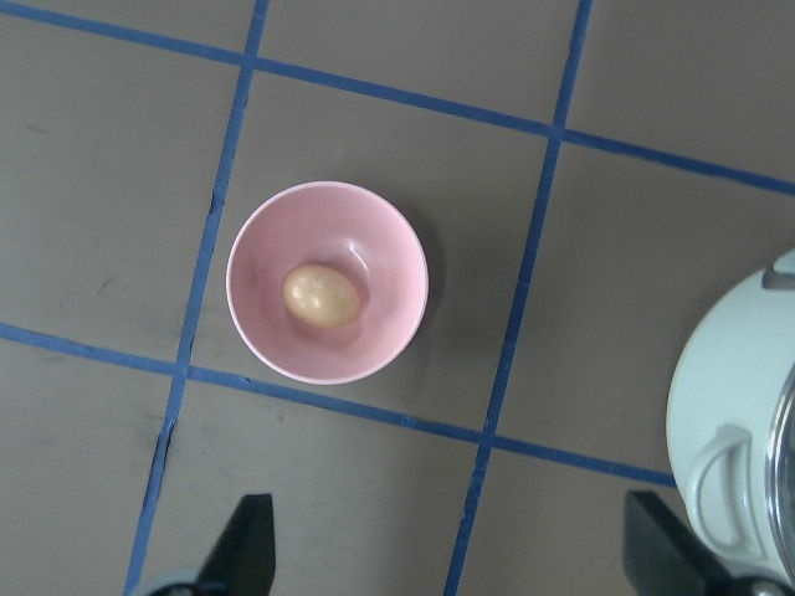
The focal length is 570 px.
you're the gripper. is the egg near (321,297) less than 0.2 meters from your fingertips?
no
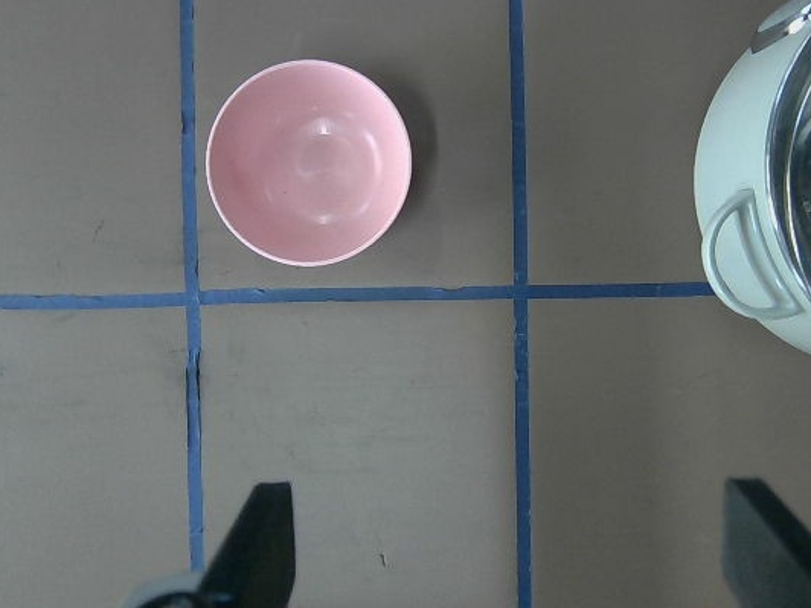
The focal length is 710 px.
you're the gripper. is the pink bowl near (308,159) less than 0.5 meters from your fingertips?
yes
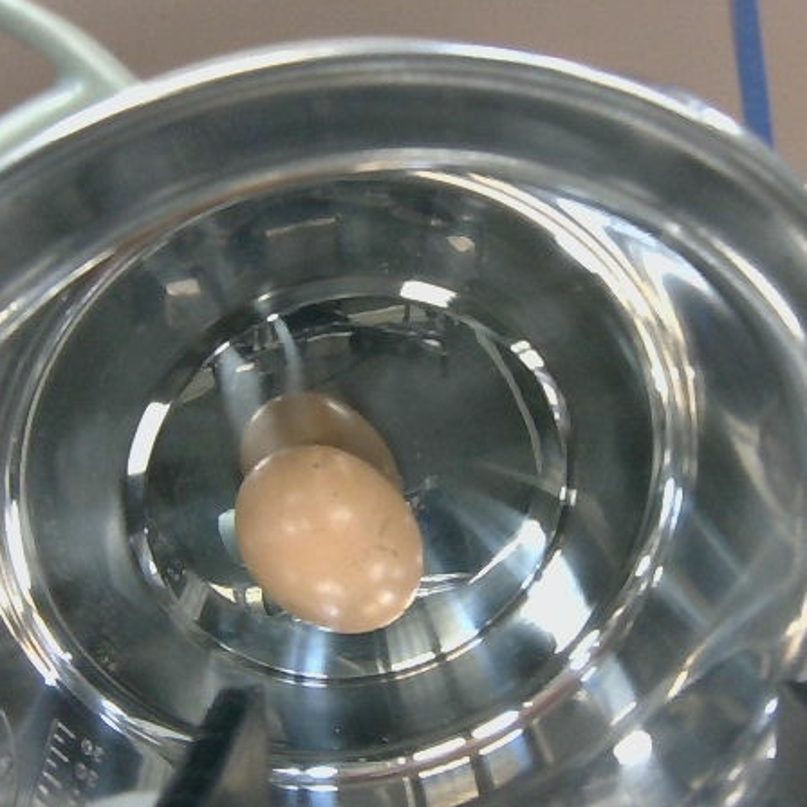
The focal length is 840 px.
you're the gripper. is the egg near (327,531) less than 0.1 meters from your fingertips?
yes
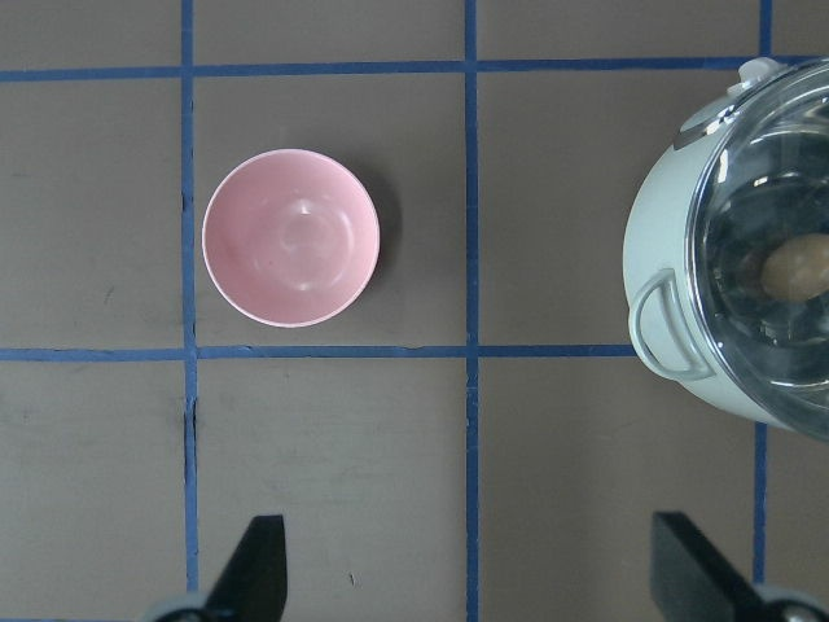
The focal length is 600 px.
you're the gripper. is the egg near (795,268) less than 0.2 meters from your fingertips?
no
